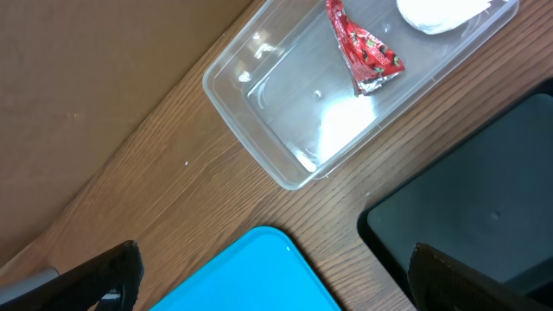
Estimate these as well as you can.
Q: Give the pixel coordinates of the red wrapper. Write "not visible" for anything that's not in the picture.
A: (363,47)
